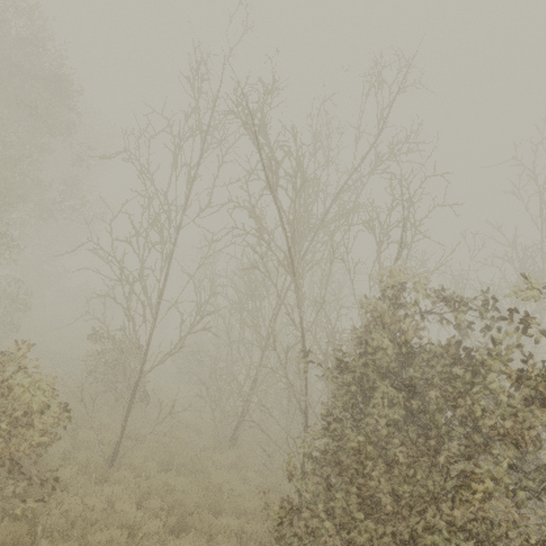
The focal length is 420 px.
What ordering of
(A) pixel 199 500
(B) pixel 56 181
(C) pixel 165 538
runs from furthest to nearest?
(B) pixel 56 181
(A) pixel 199 500
(C) pixel 165 538

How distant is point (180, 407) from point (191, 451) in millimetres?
4186

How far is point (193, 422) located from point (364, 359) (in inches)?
399

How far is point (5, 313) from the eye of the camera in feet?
59.1

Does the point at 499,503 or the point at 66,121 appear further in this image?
the point at 66,121

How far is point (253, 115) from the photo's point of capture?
8269 millimetres

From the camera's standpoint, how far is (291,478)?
24.7 ft

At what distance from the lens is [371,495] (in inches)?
269

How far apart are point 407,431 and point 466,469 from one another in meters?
1.55

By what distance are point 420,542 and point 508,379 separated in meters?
2.76

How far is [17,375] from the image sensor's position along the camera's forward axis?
724cm

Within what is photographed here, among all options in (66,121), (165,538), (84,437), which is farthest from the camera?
(66,121)

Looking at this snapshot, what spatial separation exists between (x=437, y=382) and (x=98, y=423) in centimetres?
1035

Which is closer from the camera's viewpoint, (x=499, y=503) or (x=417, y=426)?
(x=499, y=503)

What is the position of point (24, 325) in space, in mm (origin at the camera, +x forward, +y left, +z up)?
(23900, 14125, -3008)

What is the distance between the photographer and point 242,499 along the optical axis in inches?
397

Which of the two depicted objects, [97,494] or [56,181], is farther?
[56,181]

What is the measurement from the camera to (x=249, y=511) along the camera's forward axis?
989cm

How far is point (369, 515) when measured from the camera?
23.0ft

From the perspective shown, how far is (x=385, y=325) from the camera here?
739 centimetres

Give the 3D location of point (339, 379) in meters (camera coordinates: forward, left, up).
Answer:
(8.28, -1.33, -2.11)

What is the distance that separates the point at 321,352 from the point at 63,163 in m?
30.1
